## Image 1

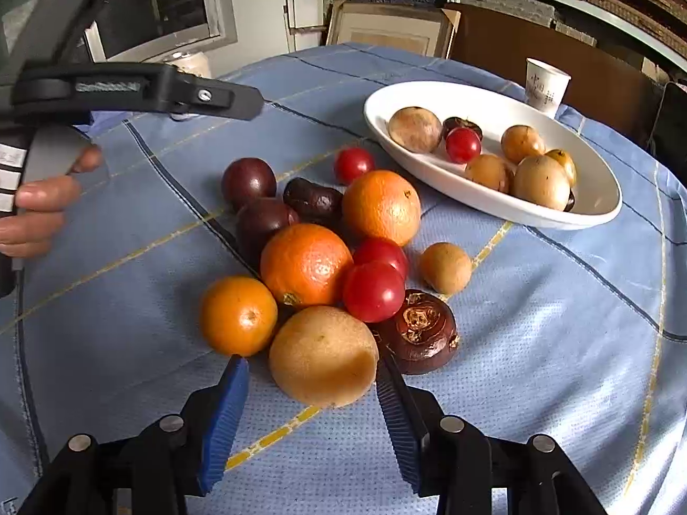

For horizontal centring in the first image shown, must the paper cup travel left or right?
Left.
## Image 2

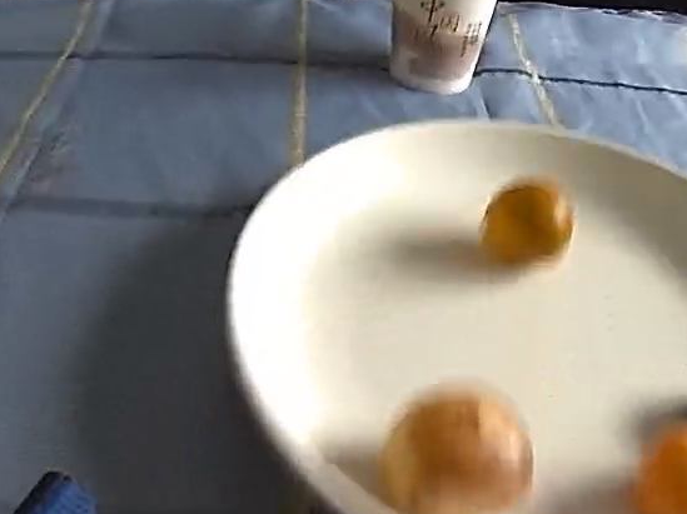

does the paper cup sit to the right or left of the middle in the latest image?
Right.
